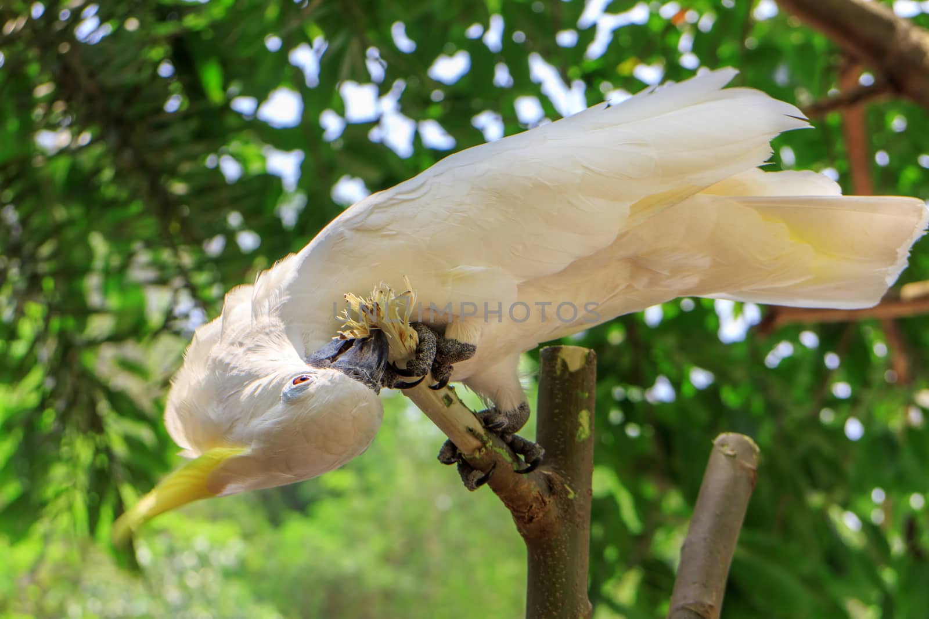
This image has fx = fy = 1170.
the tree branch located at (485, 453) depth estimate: 25.0 inches
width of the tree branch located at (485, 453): 0.8 inches
